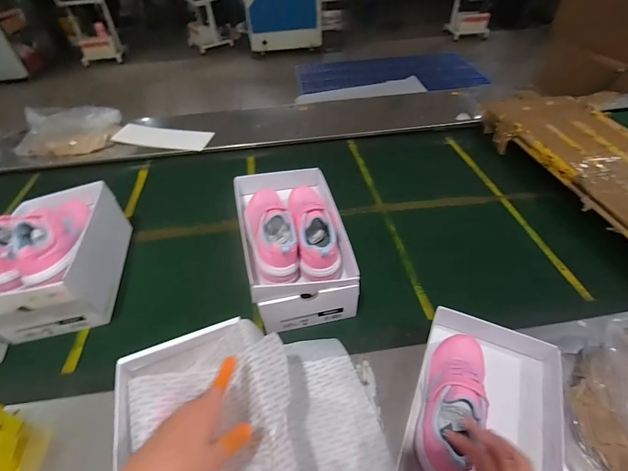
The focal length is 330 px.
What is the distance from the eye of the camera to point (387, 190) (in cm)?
140.6

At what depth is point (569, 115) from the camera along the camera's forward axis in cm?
105.6

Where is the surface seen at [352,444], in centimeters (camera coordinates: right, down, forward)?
(5.8, 31.1, 49.0)

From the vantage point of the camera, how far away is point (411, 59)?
6.852ft

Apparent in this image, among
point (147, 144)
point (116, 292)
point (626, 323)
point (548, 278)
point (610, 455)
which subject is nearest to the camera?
point (610, 455)

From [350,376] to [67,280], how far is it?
510 mm

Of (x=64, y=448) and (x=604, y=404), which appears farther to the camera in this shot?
(x=64, y=448)

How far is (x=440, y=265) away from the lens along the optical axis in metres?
1.11

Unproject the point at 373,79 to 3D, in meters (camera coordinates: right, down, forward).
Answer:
(0.370, -0.965, 2.037)

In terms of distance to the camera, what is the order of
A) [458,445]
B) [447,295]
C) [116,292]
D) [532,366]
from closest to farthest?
[458,445]
[532,366]
[116,292]
[447,295]

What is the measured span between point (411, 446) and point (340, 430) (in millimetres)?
104

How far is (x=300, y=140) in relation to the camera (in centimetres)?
114.6

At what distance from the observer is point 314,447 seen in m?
0.48

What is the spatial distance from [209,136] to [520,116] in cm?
106.9

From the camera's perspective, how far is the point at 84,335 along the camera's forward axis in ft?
2.17

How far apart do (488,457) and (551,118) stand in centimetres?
110.8

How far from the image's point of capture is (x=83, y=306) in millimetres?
601

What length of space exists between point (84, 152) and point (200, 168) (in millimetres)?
429

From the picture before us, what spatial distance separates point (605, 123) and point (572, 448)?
103.4 centimetres

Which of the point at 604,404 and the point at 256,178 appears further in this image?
the point at 256,178

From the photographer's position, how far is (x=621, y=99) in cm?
116.6

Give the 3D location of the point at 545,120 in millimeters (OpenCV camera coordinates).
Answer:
(741, -368, 1052)

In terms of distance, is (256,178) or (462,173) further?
(462,173)
